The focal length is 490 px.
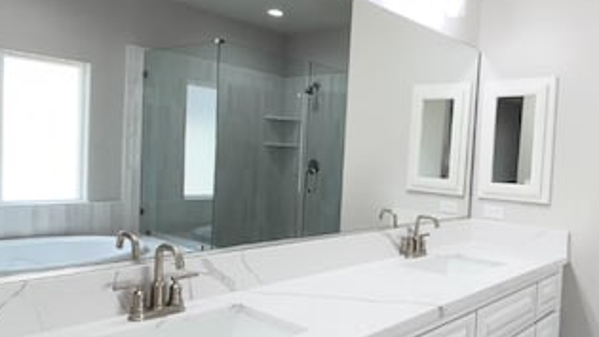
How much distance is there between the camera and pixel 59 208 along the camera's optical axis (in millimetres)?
1394

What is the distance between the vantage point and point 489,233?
2.56 metres

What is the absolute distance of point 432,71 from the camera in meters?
2.45

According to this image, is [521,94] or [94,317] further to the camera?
[521,94]

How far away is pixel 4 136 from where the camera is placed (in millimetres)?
1292

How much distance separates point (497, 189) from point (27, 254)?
2133 millimetres

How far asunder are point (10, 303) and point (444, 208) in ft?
6.30

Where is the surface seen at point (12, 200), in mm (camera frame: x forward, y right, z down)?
(1324, -670, 80)

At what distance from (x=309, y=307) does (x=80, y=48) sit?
934 millimetres

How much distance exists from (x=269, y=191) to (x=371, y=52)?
0.78 metres

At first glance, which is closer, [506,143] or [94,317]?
[94,317]

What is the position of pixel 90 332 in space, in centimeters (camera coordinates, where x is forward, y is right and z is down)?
(126, -47, 39)

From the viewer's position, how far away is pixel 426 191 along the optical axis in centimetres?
245

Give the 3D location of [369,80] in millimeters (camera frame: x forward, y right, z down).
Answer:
(2131, 324, -382)

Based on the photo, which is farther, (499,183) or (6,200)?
(499,183)

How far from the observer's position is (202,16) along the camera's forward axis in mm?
1660

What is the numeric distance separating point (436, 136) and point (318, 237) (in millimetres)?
976

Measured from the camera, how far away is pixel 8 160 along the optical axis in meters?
1.31

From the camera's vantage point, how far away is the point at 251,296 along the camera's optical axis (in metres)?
1.56

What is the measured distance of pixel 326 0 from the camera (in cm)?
191

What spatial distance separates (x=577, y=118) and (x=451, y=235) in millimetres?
868
